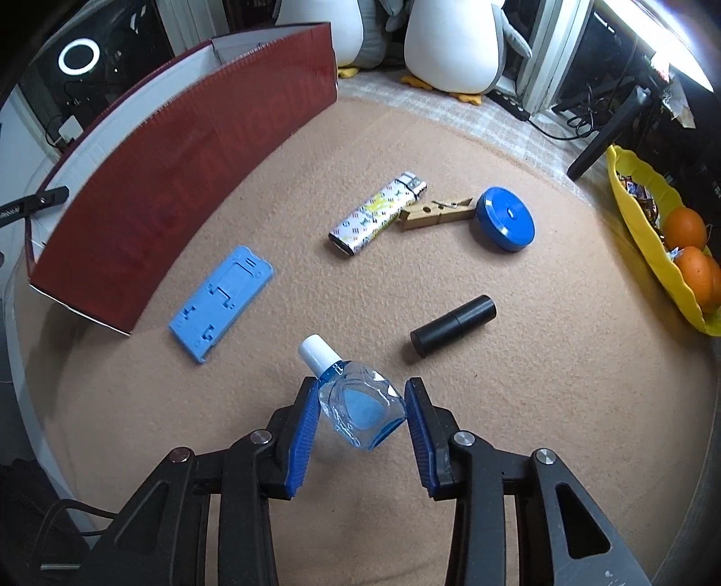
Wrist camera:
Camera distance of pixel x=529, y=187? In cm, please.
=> About 20.1 cm.
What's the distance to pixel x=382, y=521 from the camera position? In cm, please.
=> About 12.4 cm.
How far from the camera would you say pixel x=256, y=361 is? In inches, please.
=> About 6.1 in.
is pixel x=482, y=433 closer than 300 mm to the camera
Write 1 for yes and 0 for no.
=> 1
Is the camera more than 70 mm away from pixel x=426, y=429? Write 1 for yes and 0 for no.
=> 1
